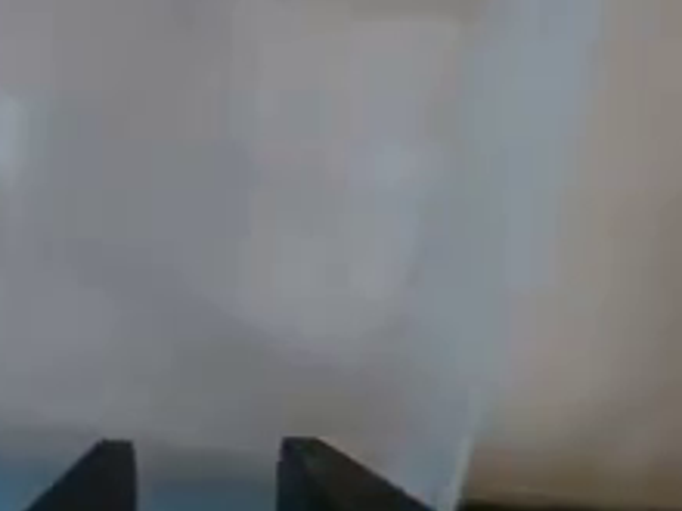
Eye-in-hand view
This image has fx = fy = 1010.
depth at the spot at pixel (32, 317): 25.3 cm.
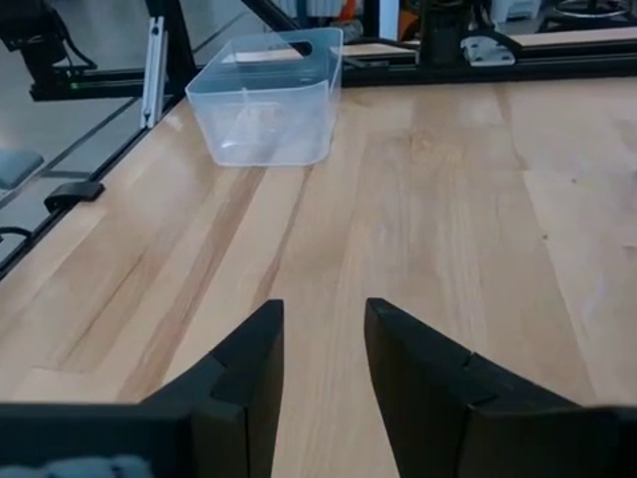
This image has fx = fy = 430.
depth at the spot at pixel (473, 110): 50.1 cm.
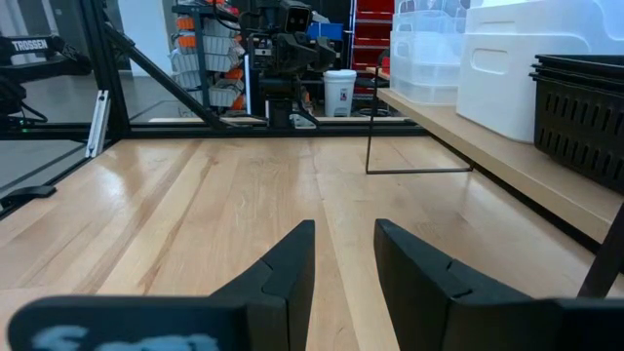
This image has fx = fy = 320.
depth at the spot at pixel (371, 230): 40.5 cm.
